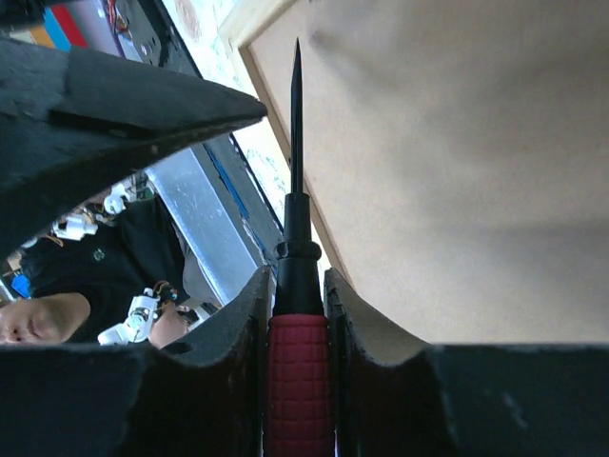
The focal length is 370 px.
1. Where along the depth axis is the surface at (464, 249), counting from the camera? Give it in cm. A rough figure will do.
14 centimeters
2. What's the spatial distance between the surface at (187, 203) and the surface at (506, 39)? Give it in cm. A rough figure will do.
53 centimeters
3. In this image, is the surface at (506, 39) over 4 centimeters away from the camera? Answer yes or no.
yes
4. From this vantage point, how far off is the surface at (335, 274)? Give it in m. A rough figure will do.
0.13 meters
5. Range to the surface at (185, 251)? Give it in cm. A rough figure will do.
96 centimeters
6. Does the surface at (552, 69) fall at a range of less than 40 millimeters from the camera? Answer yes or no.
no
